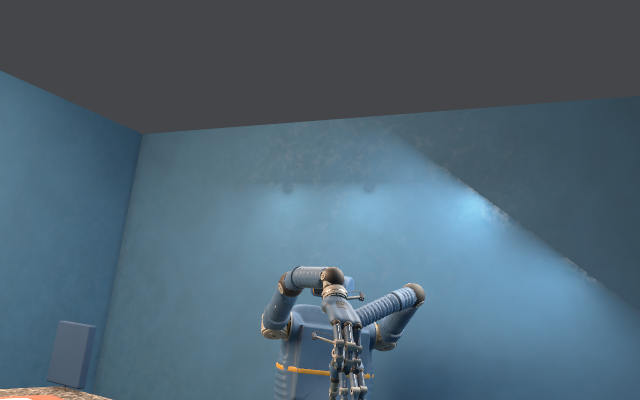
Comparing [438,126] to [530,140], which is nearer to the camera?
[530,140]

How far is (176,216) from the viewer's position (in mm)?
4214

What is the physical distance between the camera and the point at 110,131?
14.219 ft

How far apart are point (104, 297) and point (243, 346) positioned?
133.6cm

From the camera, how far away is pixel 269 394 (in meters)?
3.48

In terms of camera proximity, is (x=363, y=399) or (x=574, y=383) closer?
(x=363, y=399)

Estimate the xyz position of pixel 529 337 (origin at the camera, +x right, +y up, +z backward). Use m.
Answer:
(1.063, -0.698, -2.836)

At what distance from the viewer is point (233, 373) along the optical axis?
364.0 cm

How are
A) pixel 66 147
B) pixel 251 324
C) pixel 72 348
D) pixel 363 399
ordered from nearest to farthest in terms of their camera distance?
1. pixel 363 399
2. pixel 72 348
3. pixel 251 324
4. pixel 66 147

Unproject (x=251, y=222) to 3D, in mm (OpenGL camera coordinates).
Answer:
(-473, -155, -3859)

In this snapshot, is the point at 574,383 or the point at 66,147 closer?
the point at 574,383

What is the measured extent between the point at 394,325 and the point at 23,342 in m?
2.58

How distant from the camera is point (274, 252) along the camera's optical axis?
3709mm

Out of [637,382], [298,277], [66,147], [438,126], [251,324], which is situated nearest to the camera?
[298,277]

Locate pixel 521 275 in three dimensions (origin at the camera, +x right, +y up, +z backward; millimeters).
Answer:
(1055, -395, -2924)

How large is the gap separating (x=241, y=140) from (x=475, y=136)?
5.586 ft

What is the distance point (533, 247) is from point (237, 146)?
217.1 cm

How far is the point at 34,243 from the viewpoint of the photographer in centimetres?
379.1

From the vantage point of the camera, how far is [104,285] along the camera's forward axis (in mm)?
4290

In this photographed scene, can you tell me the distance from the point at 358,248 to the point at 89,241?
2097mm

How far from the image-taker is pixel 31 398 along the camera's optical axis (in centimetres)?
247.1

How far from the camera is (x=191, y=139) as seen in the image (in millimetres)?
4330

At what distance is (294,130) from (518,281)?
1.79 m
